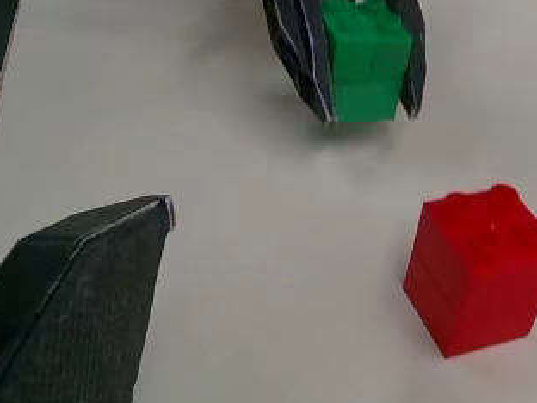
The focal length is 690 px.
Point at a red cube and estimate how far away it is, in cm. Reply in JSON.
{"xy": [482, 271], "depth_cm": 18.0}
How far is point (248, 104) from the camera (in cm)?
29.0
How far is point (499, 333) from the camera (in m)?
0.201
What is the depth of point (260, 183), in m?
0.251
